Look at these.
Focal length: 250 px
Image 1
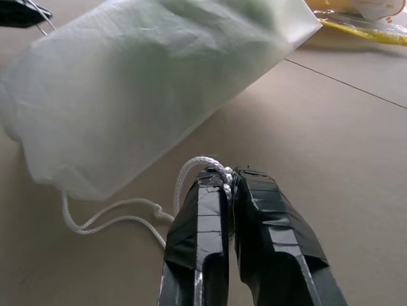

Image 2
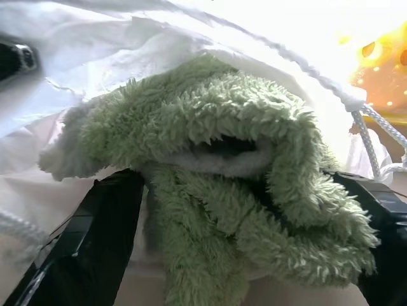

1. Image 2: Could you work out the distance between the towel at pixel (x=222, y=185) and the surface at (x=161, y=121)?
~24 millimeters
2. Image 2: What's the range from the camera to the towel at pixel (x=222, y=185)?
~68 millimeters
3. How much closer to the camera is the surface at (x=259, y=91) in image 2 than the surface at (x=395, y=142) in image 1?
141 millimeters
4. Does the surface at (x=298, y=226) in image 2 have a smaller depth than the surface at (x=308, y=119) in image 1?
Yep
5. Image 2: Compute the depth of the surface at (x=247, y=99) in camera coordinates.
~59 millimeters
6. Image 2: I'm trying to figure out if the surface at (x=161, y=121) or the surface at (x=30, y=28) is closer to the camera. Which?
The surface at (x=161, y=121)
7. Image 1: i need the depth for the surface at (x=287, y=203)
~68 millimeters
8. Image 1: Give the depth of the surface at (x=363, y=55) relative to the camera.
~273 millimeters
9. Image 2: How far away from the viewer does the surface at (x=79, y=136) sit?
~78 millimeters
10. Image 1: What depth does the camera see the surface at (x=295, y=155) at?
~203 millimeters
